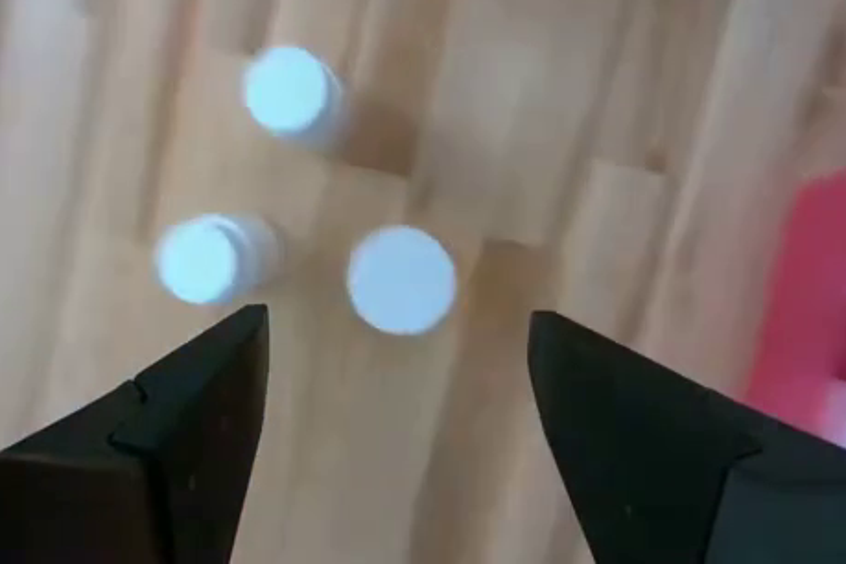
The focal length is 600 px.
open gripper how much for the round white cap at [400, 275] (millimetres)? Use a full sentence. The estimated width of the round white cap at [400, 275] is 44mm.
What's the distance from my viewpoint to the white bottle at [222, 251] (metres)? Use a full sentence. From the viewpoint of this photo, the white bottle at [222, 251] is 0.253m away.
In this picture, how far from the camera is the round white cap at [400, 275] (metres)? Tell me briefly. The round white cap at [400, 275] sits 0.249m from the camera.
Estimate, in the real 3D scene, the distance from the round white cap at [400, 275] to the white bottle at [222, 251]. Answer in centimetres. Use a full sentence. Taking depth into account, the round white cap at [400, 275] and the white bottle at [222, 251] are 7.6cm apart.
